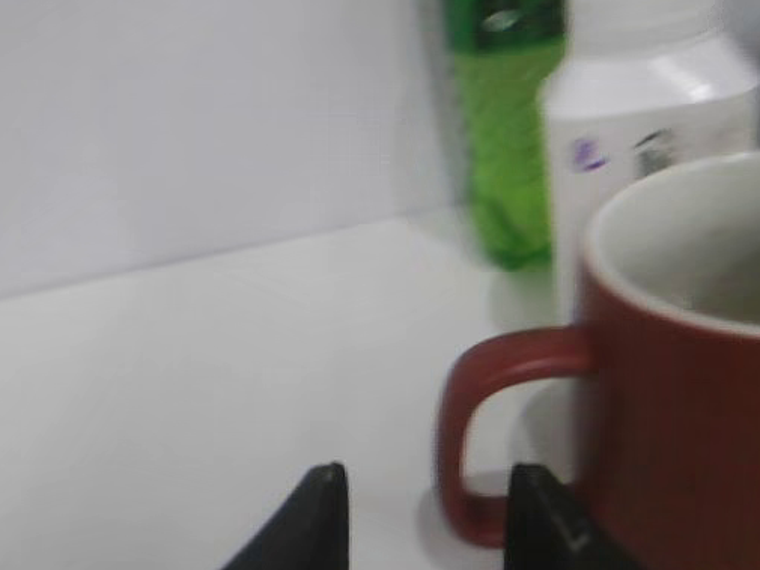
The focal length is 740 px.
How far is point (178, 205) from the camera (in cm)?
36.6
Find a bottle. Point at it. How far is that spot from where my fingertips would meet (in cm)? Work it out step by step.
Where the fingertips would meet: pixel (420, 514), depth ≈ 12.0 cm
Bottle: pixel (652, 92), depth ≈ 19.6 cm
Ahead = object depth - fingertip depth = 19.6 - 12.0 = 7.6 cm
Right of the fingertips ≈ 6.3 cm
Down from the fingertips ≈ -9.2 cm
Total distance = √(ahead² + right² + down²) = √(7.6² + 6.3² + (-9.2)²) = 13.5 cm
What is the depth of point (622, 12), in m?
0.20
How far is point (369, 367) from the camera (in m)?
0.27
